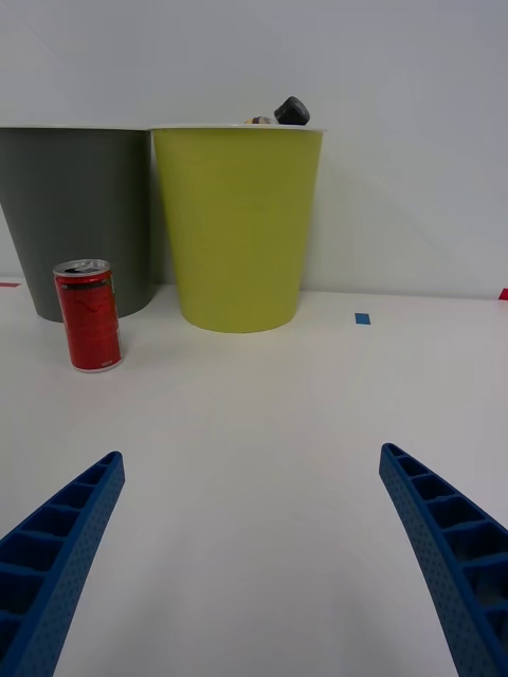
The 3D distance between point (x=300, y=541) and point (x=161, y=577) comes to 83 mm.
Point (x=211, y=42) lies at a distance from point (x=46, y=271) of about 351 mm.
Of point (x=46, y=271) and point (x=300, y=541), the one nearer the lens is point (x=300, y=541).
Point (x=395, y=140) and point (x=441, y=288) sit about 231 mm from each other.
Point (x=211, y=42) is at a depth of 514 mm.
Point (x=469, y=358) appears at a camera distance of 463 mm.
Measured from the camera, point (x=441, y=288) is 638 mm away.
The distance between the lens and point (x=161, y=577) is 228 mm.
